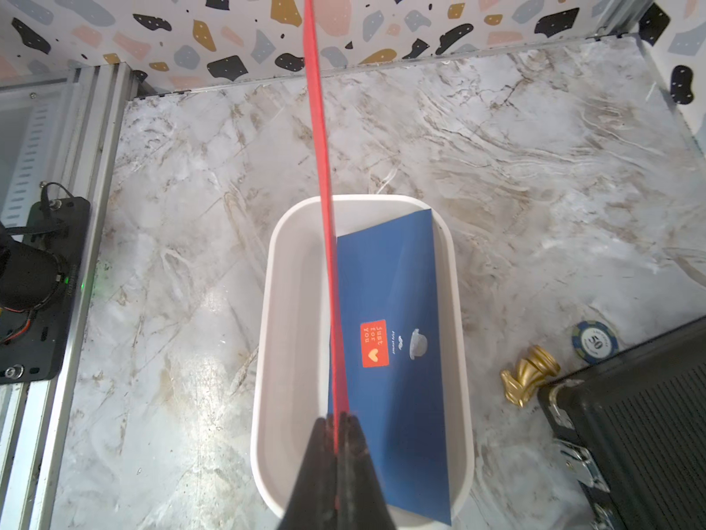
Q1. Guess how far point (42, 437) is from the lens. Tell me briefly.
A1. About 28.1 cm.

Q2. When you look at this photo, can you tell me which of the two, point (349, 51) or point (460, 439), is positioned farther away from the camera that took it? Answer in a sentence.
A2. Point (349, 51) lies farther out.

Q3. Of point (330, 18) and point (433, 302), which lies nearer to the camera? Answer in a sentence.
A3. I'd say point (433, 302).

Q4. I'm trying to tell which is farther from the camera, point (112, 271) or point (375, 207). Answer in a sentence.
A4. Point (112, 271), it's more distant.

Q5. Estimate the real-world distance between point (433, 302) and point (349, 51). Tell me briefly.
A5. 39.7 cm

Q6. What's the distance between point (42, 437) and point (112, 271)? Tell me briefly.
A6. Best guess: 16.4 cm.

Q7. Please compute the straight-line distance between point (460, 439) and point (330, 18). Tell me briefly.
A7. Roughly 48.7 cm in a straight line.

